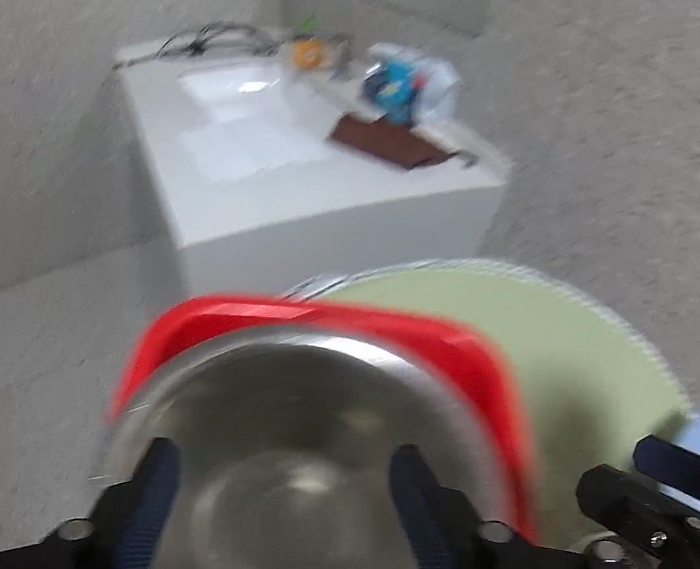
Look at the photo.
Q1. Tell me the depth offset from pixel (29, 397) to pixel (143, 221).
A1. roughly 46 centimetres

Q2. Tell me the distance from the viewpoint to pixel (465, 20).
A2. roughly 70 centimetres

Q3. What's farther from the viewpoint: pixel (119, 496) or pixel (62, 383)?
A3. pixel (62, 383)

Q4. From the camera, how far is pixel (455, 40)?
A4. roughly 74 centimetres

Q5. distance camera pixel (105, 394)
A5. roughly 114 centimetres

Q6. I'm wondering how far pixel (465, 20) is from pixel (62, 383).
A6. roughly 153 centimetres

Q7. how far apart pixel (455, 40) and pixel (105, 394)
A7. roughly 138 centimetres

